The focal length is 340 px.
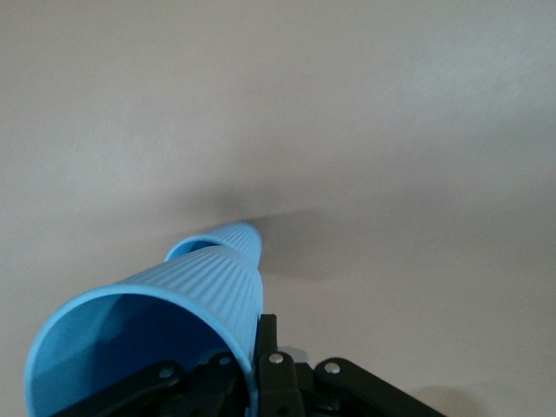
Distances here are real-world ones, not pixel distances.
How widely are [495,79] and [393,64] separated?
0.097 meters

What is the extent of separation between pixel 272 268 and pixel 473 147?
24.9cm

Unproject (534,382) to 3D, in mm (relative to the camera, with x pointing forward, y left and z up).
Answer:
(375, -286, -194)

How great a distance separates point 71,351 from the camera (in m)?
0.132

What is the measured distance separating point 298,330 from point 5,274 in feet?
1.353

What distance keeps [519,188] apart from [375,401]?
0.332m

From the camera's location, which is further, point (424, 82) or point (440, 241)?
point (440, 241)

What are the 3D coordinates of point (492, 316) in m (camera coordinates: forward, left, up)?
(0.367, -0.233, -0.118)

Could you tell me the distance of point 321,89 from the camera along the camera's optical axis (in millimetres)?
344

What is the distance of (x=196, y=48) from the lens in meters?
0.355

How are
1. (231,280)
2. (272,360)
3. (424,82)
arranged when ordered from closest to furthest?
(272,360) → (231,280) → (424,82)

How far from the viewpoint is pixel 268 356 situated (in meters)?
0.118

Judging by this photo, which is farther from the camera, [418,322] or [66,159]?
[66,159]

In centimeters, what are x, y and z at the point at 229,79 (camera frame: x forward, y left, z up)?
(35.7, 5.4, 13.9)

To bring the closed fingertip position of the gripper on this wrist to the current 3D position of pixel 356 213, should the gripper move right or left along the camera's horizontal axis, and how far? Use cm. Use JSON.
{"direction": "right", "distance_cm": 9.4}

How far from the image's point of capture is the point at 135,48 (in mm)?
366

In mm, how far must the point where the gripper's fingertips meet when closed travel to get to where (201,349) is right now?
53

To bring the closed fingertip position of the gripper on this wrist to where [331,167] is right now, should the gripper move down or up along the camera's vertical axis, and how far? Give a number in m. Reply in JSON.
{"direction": "up", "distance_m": 0.105}

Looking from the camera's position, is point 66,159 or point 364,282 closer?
point 364,282

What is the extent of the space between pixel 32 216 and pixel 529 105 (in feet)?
1.916

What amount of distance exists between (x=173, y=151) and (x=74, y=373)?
0.942 feet

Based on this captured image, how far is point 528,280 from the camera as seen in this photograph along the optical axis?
352 mm

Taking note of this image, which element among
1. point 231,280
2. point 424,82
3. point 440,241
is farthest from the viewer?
point 440,241

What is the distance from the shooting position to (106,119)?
390 millimetres

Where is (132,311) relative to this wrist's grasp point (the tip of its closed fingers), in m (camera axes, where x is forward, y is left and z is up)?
(0.006, 0.064, 0.008)

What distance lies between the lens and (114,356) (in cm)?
15.6

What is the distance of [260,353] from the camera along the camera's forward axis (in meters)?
0.124
